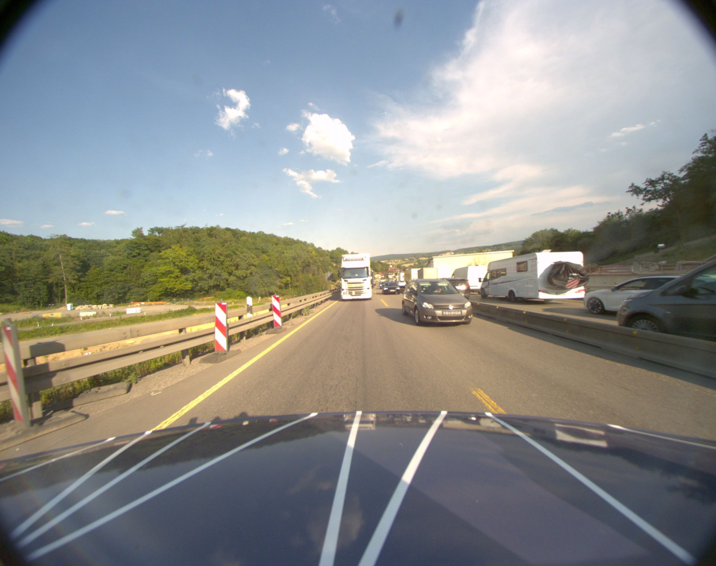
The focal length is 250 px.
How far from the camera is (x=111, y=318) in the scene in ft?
249

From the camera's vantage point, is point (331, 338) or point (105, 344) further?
point (331, 338)

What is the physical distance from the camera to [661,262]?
4586 centimetres

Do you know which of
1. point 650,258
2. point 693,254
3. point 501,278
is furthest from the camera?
point 650,258

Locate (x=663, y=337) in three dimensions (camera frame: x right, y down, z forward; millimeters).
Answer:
(5770, 977, 4768)

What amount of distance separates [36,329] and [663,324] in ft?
342

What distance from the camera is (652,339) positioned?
195 inches

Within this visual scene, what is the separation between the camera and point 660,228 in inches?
2618

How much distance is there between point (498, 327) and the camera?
328 inches

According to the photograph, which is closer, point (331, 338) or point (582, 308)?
point (331, 338)

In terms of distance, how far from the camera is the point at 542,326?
674 cm

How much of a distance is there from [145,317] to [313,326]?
9676 cm

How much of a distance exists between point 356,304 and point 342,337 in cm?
1067

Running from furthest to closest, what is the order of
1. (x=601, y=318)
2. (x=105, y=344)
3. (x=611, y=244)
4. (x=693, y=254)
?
(x=611, y=244), (x=693, y=254), (x=601, y=318), (x=105, y=344)

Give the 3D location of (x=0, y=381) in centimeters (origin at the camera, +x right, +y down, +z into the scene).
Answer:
(-391, 104, 274)

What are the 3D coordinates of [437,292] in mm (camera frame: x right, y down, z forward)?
(3335, 284, 10711)

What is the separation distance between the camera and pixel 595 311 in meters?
9.59

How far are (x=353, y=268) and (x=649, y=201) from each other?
83694mm

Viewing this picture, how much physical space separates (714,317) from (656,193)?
87537 mm

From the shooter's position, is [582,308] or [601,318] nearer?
[601,318]

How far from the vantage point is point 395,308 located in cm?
1480

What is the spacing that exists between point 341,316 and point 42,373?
9236 millimetres

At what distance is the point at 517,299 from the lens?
14721 millimetres
